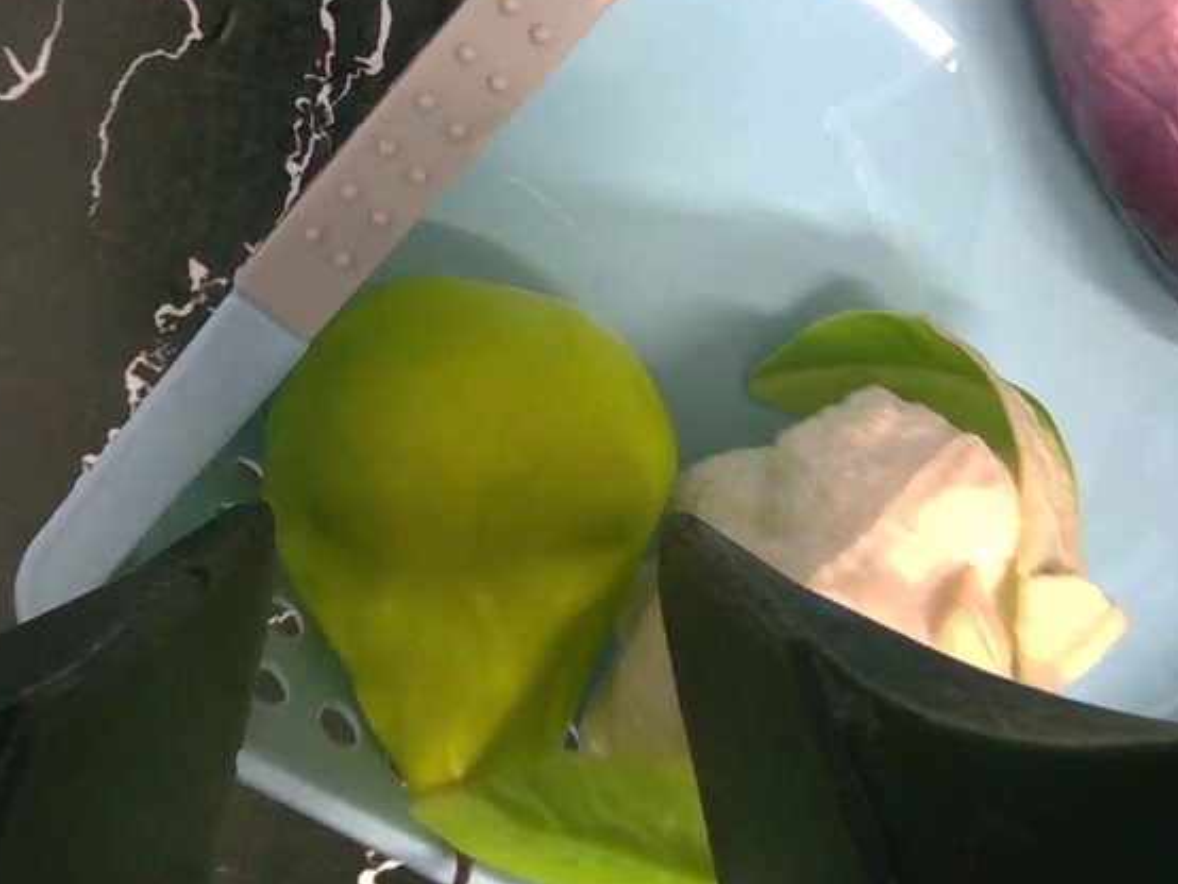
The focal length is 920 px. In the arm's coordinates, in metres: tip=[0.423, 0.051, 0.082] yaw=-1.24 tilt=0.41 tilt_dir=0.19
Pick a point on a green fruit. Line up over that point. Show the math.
Green fruit: pixel (470, 434)
Where the gripper would land: (462, 530)
Gap right in the picture ≈ 0.001 m
Gap up in the picture ≈ 0.018 m
Picture right, in the arm's axes = (cos(yaw), sin(yaw)) = (cos(-1.24), sin(-1.24)) = (0.325, -0.946)
Picture up, in the arm's axes = (-sin(yaw), cos(yaw)) = (0.946, 0.325)
Move = gap right × picture right + gap up × picture up = 0.001 × (0.325, -0.946) + 0.018 × (0.946, 0.325) = (0.017, 0.005) m
Goal = tip + move = (0.423, 0.051) + (0.017, 0.005) = (0.440, 0.056) m
Distance to move = √(0.017² + 0.005²) = 0.018 m
Already lined up (within 0.02 m)? 0.018 < 0.02, so yes
